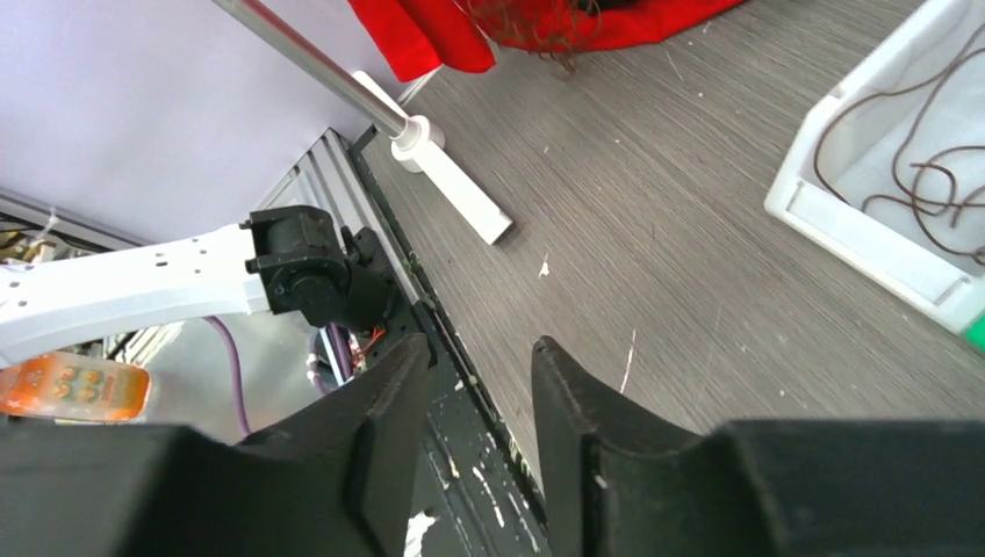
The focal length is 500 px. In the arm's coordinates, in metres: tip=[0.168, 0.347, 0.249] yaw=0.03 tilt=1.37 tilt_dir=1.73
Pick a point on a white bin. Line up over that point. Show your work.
White bin: at (877, 238)
Going straight down, the gripper lands at: (670, 445)
Gap right in the image: about 0.137 m
Gap up in the image: about 0.091 m
Image right, in the arm's axes = (cos(yaw), sin(yaw)) = (cos(0.03), sin(0.03)) = (1.000, 0.030)
Image up, in the arm's axes = (-sin(yaw), cos(yaw)) = (-0.030, 1.000)
Move = gap right * image right + gap up * image up = 0.137 * (1.000, 0.030) + 0.091 * (-0.030, 1.000) = (0.134, 0.095) m
New position = tip + move = (0.168, 0.347) + (0.134, 0.095) = (0.302, 0.442) m
Length of the move = sqrt(0.134^2 + 0.095^2) = 0.164 m
Lined up before the move (within 0.02 m)? 0.164 >= 0.02, so no
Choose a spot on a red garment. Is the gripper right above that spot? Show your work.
Red garment: at (425, 34)
Going straight down, the gripper lands at: (670, 445)
Gap right in the image: about -0.090 m
Gap up in the image: about 0.277 m
Image right, in the arm's axes = (cos(yaw), sin(yaw)) = (cos(0.03), sin(0.03)) = (1.000, 0.030)
Image up, in the arm's axes = (-sin(yaw), cos(yaw)) = (-0.030, 1.000)
Move = gap right * image right + gap up * image up = -0.090 * (1.000, 0.030) + 0.277 * (-0.030, 1.000) = (-0.098, 0.274) m
New position = tip + move = (0.168, 0.347) + (-0.098, 0.274) = (0.070, 0.621) m
Length of the move = sqrt((-0.098)^2 + 0.274^2) = 0.291 m
Lined up (within 0.02 m)? 0.291 >= 0.02, so no
